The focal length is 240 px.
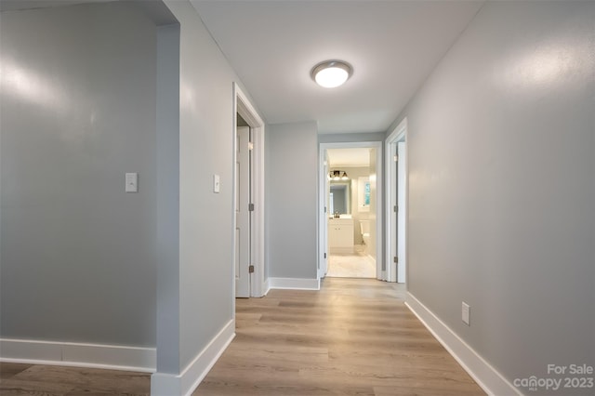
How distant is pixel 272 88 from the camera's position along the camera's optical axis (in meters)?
2.33

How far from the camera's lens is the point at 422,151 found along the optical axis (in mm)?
2229

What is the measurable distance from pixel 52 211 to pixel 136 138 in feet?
2.41

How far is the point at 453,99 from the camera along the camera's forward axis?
169 cm

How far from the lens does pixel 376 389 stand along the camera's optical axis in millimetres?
1323

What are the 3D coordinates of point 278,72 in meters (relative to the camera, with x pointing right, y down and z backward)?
(-0.16, -1.07, -2.05)

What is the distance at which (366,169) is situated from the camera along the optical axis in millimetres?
6867

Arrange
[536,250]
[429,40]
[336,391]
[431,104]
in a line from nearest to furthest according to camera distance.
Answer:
1. [536,250]
2. [336,391]
3. [429,40]
4. [431,104]

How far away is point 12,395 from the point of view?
4.22 feet

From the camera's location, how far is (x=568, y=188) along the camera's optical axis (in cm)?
88

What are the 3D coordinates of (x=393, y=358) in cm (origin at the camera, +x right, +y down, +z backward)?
(64, 107, -161)

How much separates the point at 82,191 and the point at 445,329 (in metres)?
2.66

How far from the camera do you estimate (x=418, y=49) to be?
1.74m

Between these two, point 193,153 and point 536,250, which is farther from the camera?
point 193,153

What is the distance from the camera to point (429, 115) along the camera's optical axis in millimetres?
2086

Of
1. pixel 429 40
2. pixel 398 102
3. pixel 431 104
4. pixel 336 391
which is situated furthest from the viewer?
pixel 398 102

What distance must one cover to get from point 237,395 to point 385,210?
2920mm

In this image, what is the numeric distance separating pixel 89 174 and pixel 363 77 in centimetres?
219

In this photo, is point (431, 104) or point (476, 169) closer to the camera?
point (476, 169)

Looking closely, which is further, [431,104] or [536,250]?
[431,104]

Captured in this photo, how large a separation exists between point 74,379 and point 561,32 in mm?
2884

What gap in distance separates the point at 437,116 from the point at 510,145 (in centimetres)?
87

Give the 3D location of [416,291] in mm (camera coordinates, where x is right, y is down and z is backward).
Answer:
(1169, 914, -2357)
